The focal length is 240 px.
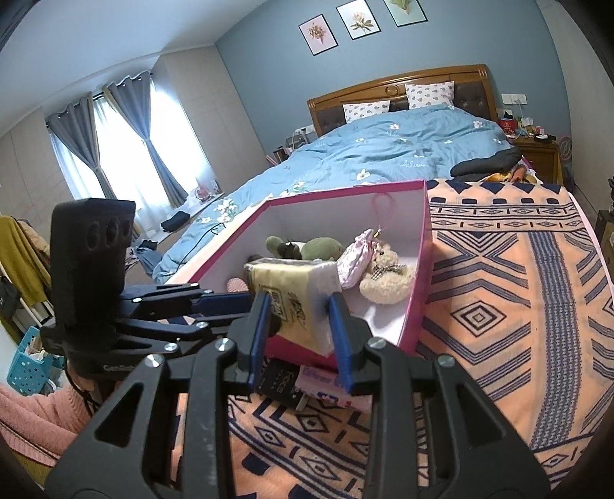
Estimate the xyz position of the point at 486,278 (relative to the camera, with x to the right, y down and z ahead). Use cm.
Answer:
(24.7, 4.9, 23.2)

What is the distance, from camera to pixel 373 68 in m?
1.626

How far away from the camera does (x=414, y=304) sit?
166 millimetres

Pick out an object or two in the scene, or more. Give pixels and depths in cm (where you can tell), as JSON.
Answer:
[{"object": "tissue pack", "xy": [288, 296], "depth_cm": 13.1}, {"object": "orange patterned blanket", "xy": [499, 288]}, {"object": "blue basket", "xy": [25, 359]}, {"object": "pink box", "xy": [345, 190], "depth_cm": 35.2}]

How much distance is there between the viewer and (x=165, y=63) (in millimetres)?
1818

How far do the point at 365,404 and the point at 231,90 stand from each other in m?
3.299

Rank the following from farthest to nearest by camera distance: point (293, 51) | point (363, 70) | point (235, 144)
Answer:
point (235, 144) → point (293, 51) → point (363, 70)

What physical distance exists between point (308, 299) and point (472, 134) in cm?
147.6

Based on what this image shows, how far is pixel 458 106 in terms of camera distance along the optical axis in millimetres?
1303

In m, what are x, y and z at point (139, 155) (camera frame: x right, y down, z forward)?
(-1.756, -0.941, 2.069)

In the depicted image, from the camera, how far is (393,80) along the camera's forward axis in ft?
5.125

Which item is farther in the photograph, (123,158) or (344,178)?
(123,158)

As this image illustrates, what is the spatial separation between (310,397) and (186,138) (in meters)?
2.865

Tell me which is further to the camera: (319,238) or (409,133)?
(409,133)

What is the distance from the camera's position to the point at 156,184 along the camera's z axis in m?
2.292

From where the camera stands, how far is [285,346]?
208 millimetres

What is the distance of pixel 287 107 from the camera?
240.2 cm

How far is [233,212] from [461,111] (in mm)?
1662
